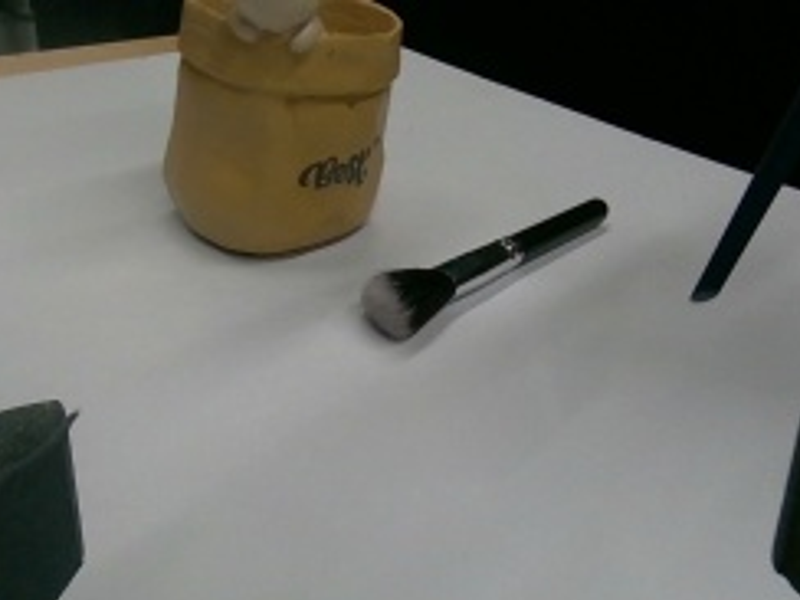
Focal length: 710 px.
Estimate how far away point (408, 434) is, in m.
0.20
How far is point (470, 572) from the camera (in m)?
0.17
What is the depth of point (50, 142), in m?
0.32
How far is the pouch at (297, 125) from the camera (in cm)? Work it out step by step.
Actual span ≈ 7.3 cm
Edge pixels: (176, 113), (382, 135)
Span in the image = √((382 − 176)² + (135 − 113)²) = 207 px
Depth = focal length × actual span ÷ span in the image = 710 × 7.3 ÷ 207 = 25.0 cm
